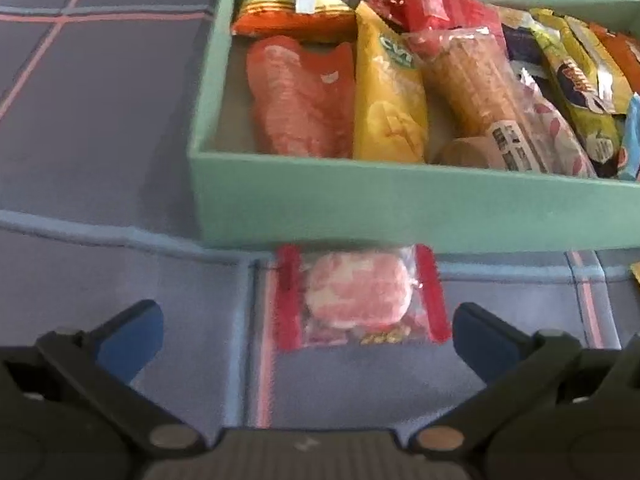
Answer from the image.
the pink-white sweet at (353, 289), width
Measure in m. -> 0.029 m
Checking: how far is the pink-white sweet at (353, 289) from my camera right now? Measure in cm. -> 16.7 cm
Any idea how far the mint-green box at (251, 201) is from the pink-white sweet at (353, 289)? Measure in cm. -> 5.0 cm
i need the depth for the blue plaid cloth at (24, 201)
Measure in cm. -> 18.3 cm
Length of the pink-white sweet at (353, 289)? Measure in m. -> 0.042 m
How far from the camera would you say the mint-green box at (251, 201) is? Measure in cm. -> 15.6 cm
